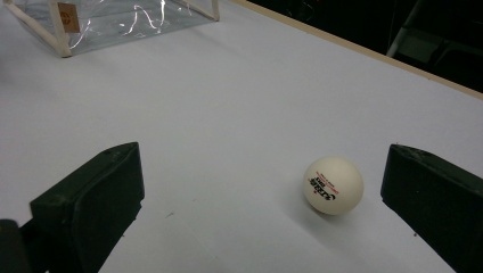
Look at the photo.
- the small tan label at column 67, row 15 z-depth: 11.3 in.
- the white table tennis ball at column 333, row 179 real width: 1.5 in.
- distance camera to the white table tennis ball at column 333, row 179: 6.1 in.
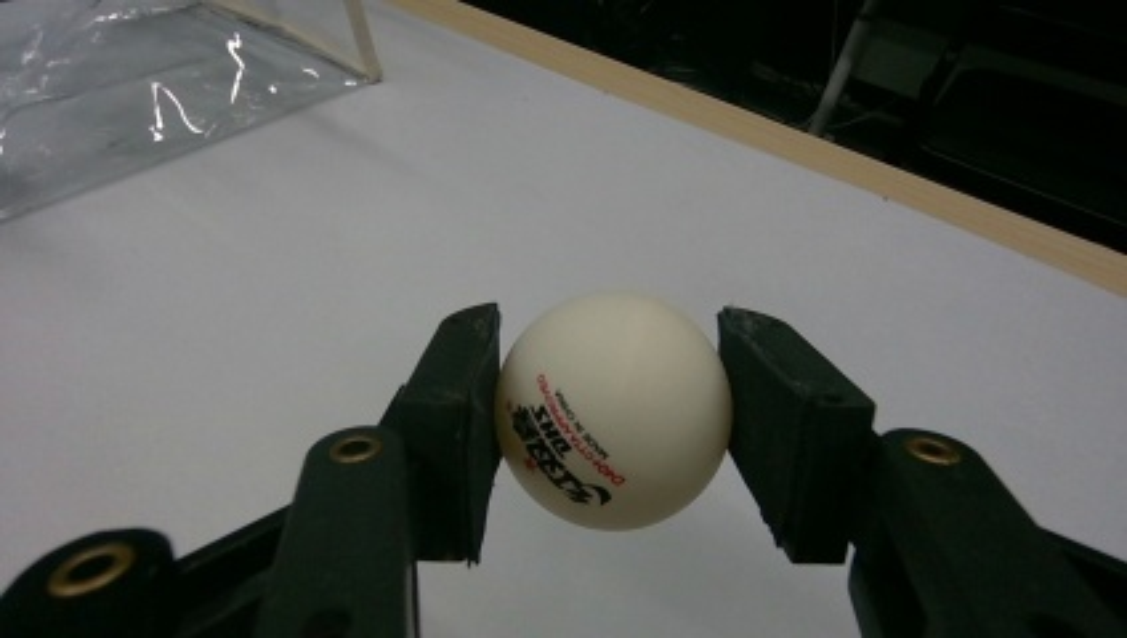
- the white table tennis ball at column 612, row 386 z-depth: 3.2 in.
